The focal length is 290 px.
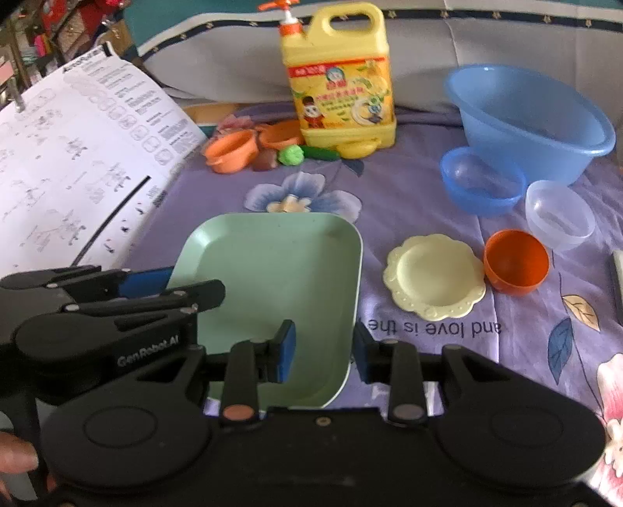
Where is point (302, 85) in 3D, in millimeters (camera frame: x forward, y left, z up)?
(362, 29, 247)

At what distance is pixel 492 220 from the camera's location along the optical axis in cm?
28.8

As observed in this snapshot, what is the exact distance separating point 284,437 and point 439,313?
21.1cm

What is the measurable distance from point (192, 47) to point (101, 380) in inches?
26.25

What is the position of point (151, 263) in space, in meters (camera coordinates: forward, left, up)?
(0.359, 0.243, -0.009)

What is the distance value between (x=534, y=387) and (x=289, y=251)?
0.531 ft

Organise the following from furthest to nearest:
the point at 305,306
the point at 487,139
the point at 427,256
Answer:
the point at 487,139 > the point at 427,256 > the point at 305,306

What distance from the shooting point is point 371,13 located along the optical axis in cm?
27.2

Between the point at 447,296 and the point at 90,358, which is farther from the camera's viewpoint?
the point at 447,296

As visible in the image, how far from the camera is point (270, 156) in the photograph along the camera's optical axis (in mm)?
436

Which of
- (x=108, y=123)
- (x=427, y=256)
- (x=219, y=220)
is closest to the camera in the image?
(x=219, y=220)

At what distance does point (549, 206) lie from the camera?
10.62 inches

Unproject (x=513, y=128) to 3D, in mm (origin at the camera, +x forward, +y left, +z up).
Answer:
(242, -210, 141)

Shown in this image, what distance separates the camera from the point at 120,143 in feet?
1.483

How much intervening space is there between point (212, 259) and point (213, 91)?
19.42 inches

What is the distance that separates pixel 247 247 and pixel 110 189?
425 mm

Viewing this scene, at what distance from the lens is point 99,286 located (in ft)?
0.482

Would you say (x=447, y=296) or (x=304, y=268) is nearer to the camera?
(x=304, y=268)

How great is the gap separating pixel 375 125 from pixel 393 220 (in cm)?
16.9

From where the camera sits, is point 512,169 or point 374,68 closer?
point 512,169

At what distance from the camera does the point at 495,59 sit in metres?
0.355

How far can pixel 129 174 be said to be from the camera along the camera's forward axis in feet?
1.498

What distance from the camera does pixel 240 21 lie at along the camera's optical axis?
421 mm
